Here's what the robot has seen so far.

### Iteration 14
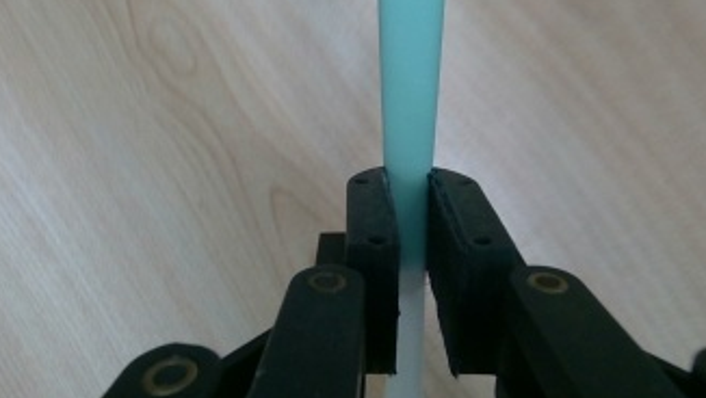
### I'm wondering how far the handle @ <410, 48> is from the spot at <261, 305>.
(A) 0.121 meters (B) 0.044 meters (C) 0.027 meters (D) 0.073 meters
A

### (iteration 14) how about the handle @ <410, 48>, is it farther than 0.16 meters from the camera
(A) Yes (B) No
B


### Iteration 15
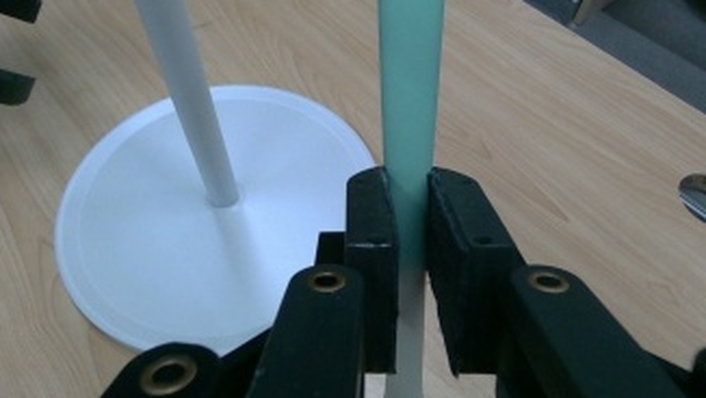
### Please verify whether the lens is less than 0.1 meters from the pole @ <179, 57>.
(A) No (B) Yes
A

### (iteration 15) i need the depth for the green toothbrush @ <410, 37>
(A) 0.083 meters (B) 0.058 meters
A


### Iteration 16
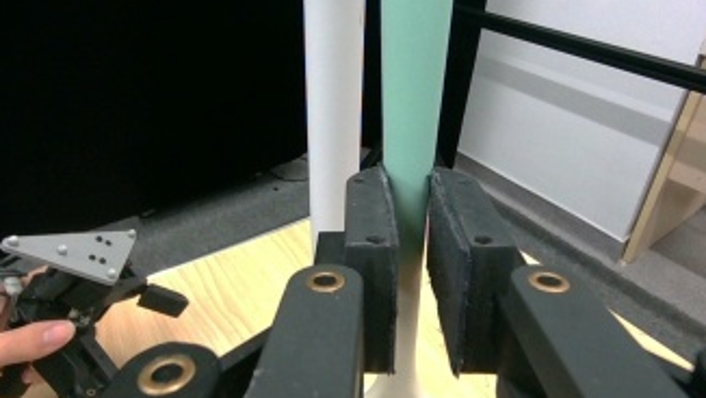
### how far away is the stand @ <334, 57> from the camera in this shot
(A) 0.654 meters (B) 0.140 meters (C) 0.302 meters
B

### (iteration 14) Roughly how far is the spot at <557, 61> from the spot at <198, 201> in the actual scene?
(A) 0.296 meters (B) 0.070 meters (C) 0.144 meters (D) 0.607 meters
C

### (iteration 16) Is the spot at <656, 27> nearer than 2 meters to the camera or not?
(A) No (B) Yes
B

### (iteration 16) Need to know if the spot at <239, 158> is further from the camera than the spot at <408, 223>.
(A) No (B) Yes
B

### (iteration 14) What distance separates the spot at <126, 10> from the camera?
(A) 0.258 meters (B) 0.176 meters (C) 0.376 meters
B

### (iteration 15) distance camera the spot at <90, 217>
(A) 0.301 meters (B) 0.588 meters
A

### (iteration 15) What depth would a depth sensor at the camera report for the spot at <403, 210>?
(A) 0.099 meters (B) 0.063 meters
A

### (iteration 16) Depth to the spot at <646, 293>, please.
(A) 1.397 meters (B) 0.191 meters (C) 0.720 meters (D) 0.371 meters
A

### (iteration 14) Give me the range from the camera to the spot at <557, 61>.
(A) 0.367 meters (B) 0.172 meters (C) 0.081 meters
B

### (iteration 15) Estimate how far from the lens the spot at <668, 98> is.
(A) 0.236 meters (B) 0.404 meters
B

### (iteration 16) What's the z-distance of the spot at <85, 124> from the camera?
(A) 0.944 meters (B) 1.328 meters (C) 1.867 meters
B

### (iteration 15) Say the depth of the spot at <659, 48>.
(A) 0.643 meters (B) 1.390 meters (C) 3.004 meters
B

